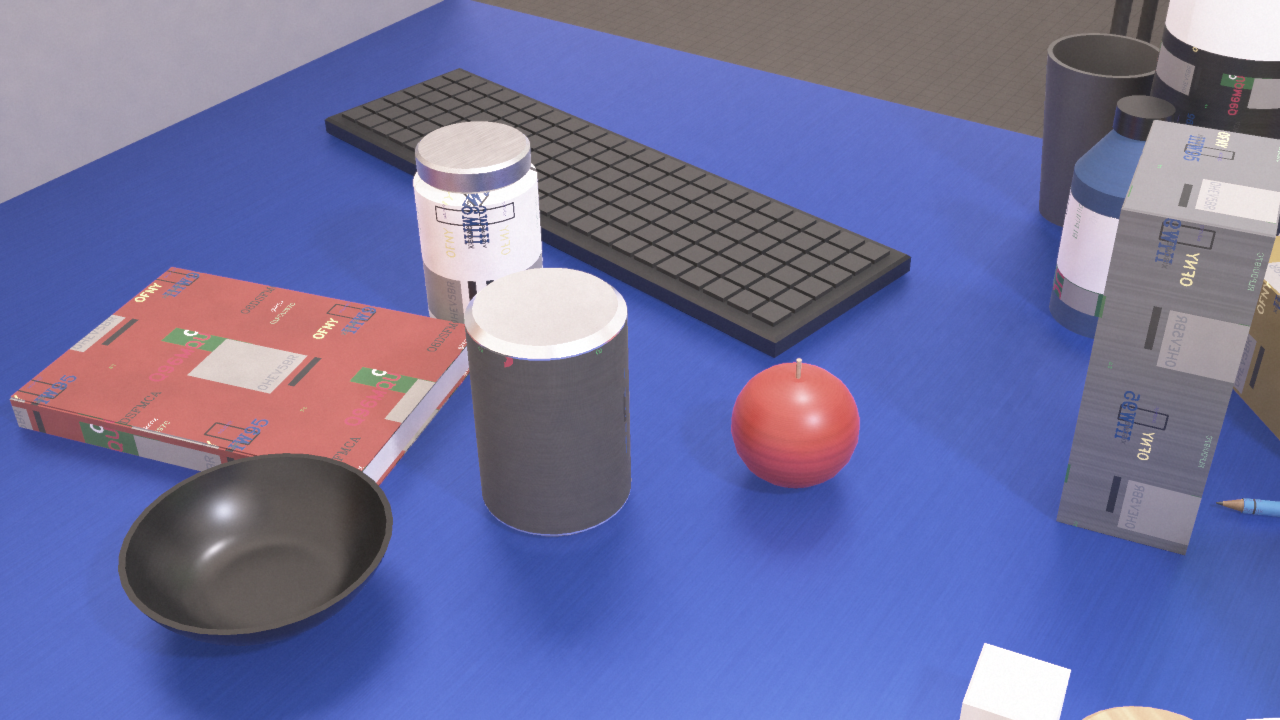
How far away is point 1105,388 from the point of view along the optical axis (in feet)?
2.00

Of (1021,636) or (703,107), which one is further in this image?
(703,107)

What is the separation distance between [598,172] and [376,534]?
1.261 feet

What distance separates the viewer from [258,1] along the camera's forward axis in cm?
107.9

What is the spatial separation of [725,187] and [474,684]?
43.5 cm

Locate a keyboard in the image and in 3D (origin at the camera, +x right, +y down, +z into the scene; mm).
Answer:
(650,214), at (7, -94, 884)

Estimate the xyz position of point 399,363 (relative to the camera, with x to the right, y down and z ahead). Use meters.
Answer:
(-0.130, 0.002, 0.745)

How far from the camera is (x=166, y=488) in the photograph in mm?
691

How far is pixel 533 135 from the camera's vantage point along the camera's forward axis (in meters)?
0.98

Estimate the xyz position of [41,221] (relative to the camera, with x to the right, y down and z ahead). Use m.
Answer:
(-0.402, -0.093, 0.923)

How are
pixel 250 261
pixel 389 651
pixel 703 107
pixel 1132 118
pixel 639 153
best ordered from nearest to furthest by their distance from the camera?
pixel 389 651, pixel 1132 118, pixel 250 261, pixel 639 153, pixel 703 107

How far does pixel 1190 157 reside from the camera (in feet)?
1.97

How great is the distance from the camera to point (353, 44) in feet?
3.85

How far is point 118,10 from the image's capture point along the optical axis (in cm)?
97.6

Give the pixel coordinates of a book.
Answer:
[249,377]

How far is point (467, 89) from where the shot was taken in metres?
1.05

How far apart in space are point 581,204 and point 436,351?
18.7 centimetres

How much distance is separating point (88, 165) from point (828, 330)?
21.88 inches

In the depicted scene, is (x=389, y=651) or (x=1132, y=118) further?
(x=1132, y=118)
